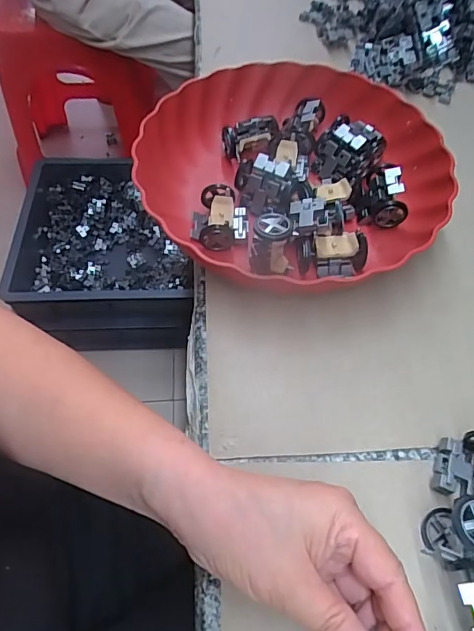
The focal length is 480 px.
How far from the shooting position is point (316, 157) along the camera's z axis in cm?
43.0

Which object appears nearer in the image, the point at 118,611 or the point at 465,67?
the point at 118,611

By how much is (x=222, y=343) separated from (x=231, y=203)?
0.393 feet

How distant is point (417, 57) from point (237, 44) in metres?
0.382

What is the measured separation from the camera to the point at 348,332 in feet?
1.114

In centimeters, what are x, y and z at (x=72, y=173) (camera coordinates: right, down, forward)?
(-42.6, -36.8, 123.8)

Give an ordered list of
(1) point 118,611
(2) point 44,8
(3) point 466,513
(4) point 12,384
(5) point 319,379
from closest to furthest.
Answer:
(3) point 466,513
(4) point 12,384
(5) point 319,379
(1) point 118,611
(2) point 44,8

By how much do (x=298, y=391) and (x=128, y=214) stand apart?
39.85 inches

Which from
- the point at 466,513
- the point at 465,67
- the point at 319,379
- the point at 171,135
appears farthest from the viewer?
the point at 465,67

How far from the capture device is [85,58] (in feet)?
3.954

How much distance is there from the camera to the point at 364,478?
29.5 cm

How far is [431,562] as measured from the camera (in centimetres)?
26.9

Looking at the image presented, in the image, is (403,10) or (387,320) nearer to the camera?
(387,320)

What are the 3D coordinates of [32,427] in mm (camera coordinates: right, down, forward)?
(-115, 63, 268)

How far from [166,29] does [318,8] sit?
626mm

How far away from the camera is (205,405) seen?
31.7cm

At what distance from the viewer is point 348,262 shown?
1.203ft

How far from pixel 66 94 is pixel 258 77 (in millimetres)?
1427

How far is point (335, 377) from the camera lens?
1.066 ft

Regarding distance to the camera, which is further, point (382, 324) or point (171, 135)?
point (171, 135)

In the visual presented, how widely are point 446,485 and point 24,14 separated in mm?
1412

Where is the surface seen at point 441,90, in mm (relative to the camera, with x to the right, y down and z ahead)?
(217, -239, 505)

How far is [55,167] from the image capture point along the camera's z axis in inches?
48.90
